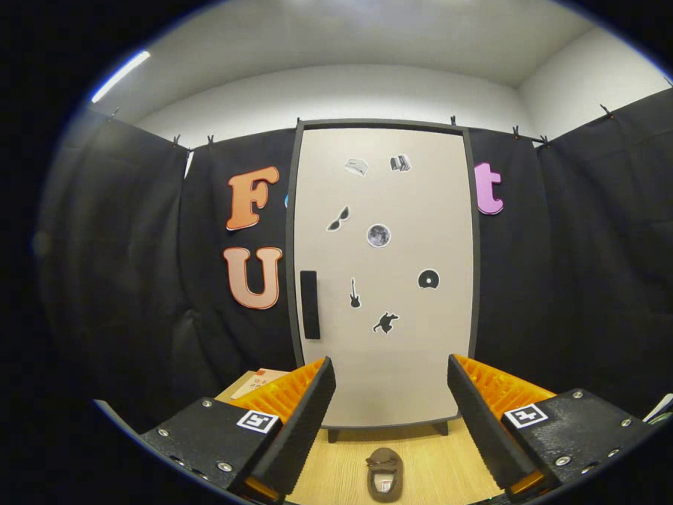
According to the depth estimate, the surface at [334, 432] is 54.5 centimetres from the camera.
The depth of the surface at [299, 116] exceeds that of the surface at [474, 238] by 72.4 centimetres.
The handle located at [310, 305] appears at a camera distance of 42.8 centimetres.
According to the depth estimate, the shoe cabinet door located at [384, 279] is 44.0 centimetres from the camera.
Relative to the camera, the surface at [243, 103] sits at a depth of 121.7 centimetres.
